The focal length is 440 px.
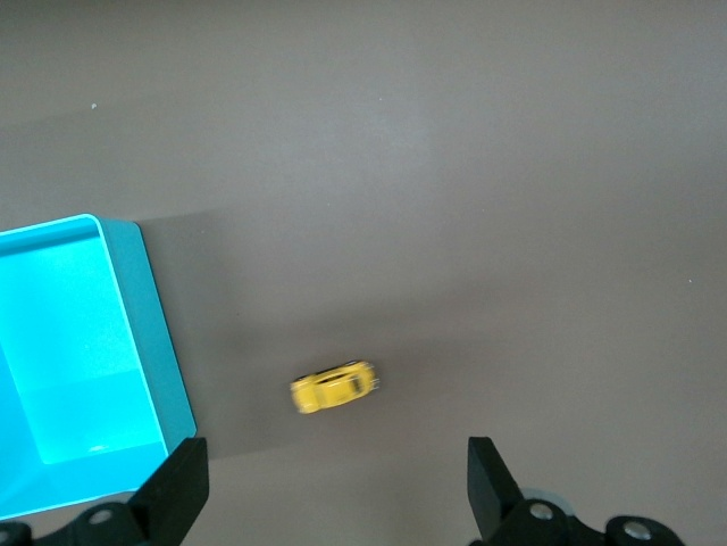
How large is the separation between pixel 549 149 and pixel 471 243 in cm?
15.2

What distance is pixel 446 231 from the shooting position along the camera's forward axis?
1.861ft

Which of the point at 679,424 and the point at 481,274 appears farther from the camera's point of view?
the point at 679,424

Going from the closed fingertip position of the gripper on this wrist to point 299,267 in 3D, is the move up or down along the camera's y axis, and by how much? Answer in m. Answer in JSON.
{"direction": "up", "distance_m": 0.075}

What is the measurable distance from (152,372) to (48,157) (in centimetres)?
30.1

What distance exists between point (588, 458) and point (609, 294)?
0.789ft

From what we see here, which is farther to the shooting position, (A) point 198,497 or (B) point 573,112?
(B) point 573,112

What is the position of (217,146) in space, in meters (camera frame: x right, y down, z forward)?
(-0.186, -0.164, 0.545)

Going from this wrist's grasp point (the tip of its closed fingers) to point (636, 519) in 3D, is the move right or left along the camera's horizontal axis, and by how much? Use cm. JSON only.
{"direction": "right", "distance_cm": 7.0}

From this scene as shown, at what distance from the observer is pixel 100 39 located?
1.714ft

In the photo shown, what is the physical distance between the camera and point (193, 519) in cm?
13.5

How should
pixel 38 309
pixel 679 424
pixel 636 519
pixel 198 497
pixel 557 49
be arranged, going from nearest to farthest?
pixel 636 519, pixel 198 497, pixel 557 49, pixel 38 309, pixel 679 424

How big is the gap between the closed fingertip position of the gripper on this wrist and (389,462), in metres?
0.498

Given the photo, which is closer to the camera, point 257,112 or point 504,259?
point 257,112

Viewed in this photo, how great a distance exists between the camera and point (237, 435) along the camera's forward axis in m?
0.610

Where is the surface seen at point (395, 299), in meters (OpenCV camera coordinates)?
(0.038, 0.029, 0.582)

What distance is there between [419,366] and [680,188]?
0.410m

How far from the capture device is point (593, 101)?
54.3 cm

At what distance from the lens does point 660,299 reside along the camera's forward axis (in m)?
0.586

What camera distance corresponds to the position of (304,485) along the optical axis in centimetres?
62.4

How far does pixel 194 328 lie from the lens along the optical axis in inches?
22.99

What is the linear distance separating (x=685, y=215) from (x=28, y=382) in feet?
2.960

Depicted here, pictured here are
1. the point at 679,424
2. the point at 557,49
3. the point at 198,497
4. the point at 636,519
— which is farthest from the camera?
the point at 679,424

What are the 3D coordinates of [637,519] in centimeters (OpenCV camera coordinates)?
(6.0, 5.3, 9.7)

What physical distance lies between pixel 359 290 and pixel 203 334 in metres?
0.216

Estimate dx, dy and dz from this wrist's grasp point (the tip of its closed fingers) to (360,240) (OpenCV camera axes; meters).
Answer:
(0.002, -0.110, 0.403)

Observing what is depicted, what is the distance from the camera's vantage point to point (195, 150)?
1.791ft
